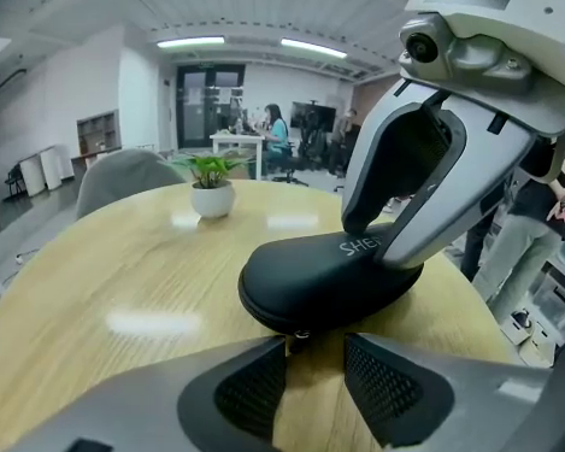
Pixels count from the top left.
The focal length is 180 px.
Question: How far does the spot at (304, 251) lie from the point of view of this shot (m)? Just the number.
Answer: 0.105

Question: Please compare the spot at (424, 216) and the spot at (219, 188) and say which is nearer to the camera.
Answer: spot at (424, 216)

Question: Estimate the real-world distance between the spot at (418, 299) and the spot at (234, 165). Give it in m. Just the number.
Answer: 0.259

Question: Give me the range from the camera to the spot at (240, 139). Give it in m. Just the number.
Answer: 2.031

